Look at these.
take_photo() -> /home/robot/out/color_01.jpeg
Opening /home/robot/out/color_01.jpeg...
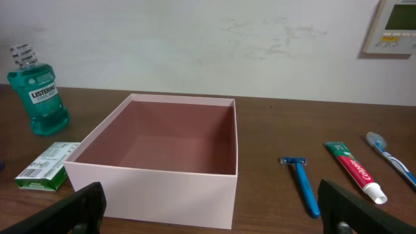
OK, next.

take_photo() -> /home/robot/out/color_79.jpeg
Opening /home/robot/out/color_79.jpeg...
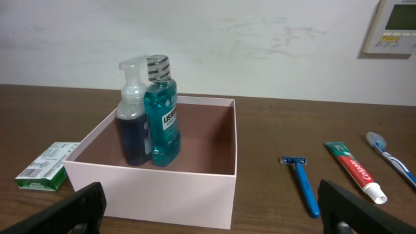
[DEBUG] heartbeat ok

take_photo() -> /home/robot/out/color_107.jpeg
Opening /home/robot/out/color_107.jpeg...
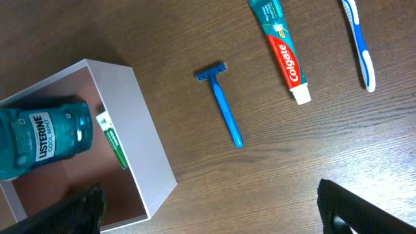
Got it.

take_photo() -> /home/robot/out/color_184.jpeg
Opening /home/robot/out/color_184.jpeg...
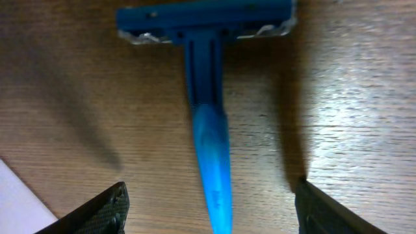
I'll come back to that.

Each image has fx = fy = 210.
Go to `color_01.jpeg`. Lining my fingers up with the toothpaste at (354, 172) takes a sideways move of 23.2 centimeters right.
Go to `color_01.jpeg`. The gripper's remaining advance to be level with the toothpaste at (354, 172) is 19.2 centimeters.
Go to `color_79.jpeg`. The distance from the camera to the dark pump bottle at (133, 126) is 31.8 centimeters.
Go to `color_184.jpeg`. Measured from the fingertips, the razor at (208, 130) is 4.9 centimeters away.
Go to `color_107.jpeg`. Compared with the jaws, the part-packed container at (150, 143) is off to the left.
